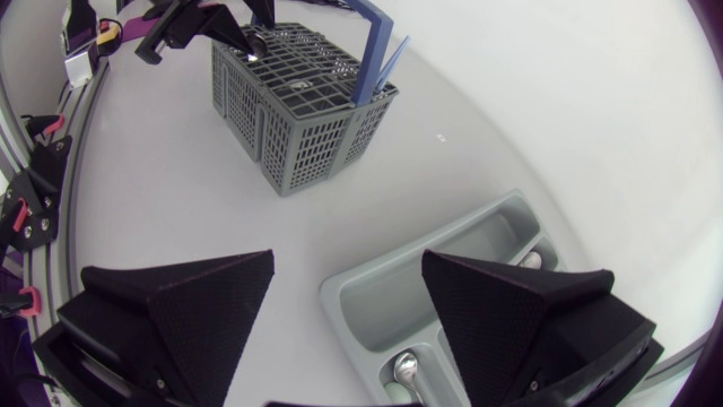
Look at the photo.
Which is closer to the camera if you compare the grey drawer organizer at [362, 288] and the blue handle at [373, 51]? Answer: The blue handle.
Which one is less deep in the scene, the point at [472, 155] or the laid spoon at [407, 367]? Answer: The laid spoon at [407, 367].
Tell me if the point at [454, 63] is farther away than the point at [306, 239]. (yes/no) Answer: Yes.
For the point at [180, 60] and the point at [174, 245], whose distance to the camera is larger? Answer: The point at [180, 60].
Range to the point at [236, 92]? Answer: 26.5 cm.
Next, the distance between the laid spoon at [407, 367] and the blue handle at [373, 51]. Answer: 29.5 cm.
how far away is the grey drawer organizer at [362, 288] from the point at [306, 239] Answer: 8.0 cm.
